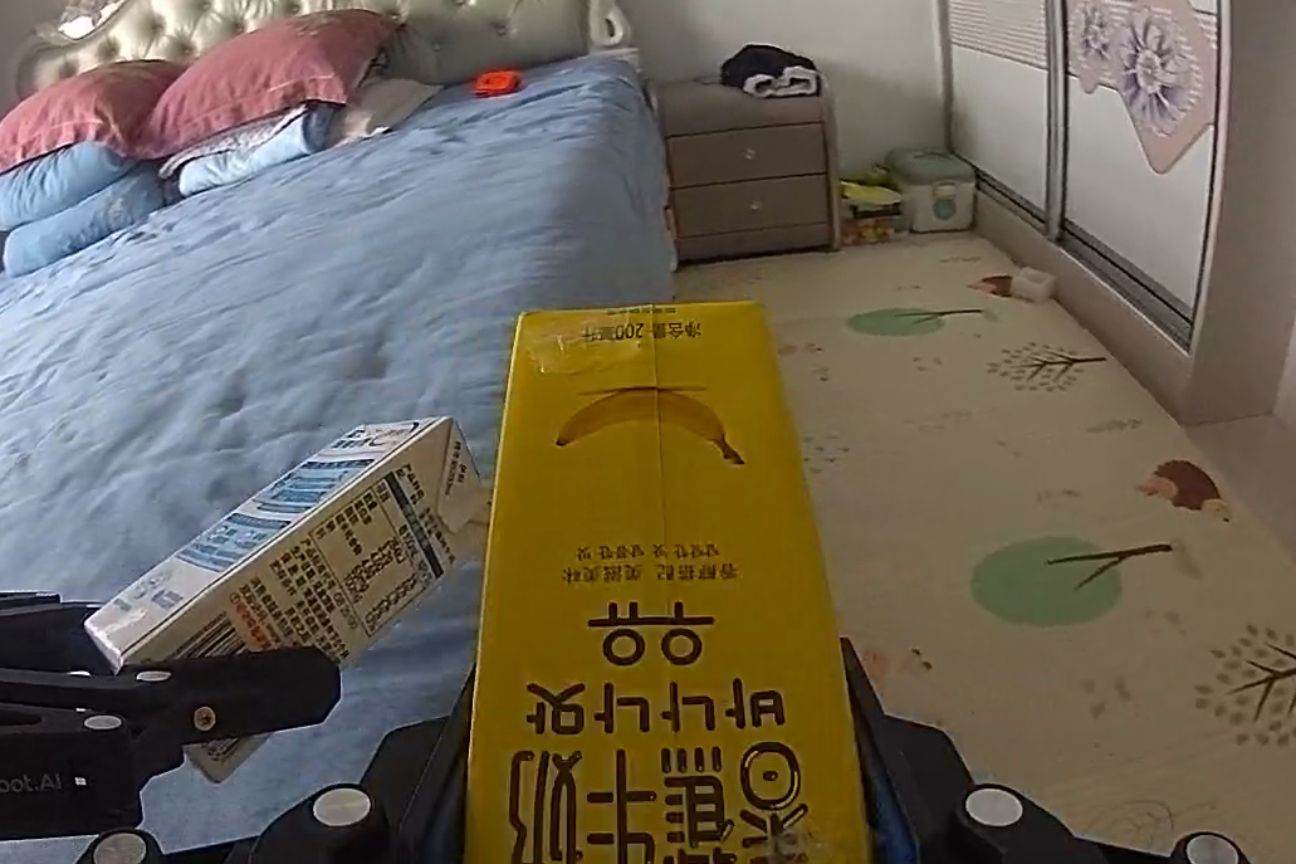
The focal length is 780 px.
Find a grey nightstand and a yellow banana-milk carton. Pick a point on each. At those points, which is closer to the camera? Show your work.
Grey nightstand: pixel (752, 176), depth ≈ 175.0 cm
Yellow banana-milk carton: pixel (664, 669), depth ≈ 9.5 cm
Compare the depths: 9.5 < 175.0
Closer to the camera: yellow banana-milk carton
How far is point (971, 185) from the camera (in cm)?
184.5
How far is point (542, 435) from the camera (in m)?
0.12
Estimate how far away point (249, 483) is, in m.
0.36
